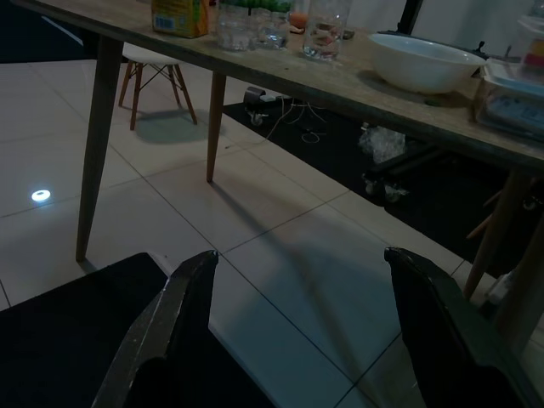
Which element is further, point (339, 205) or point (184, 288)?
point (339, 205)

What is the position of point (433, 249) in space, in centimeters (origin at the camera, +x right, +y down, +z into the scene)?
(50.0, 15.3, 107.2)

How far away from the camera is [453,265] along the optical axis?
102.6cm

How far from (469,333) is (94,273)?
0.874 m

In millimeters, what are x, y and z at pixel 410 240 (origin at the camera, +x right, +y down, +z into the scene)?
(435, 129, 1091)

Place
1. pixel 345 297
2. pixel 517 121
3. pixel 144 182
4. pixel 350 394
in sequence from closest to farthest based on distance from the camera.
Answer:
pixel 517 121 → pixel 350 394 → pixel 345 297 → pixel 144 182

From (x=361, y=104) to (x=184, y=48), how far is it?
8.25 inches

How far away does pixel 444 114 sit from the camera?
0.323 m

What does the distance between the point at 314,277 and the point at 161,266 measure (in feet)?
1.295

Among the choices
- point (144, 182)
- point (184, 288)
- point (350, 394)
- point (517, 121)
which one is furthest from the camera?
point (144, 182)

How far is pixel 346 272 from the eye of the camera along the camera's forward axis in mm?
945

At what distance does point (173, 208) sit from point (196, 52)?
28.03 inches

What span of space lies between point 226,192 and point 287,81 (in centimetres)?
81.9

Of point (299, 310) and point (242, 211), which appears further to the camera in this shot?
point (242, 211)

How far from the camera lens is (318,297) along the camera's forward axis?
86.7cm

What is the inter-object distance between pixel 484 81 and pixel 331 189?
954 millimetres

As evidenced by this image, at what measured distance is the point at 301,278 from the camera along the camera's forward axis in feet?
2.974

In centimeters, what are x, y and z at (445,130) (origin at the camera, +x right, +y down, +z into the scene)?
(14.6, -5.9, 29.0)

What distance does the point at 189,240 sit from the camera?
942 mm

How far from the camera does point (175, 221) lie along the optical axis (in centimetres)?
99.3

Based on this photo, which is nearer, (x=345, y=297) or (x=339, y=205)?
(x=345, y=297)

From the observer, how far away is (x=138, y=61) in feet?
4.116

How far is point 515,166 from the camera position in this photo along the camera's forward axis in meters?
0.273
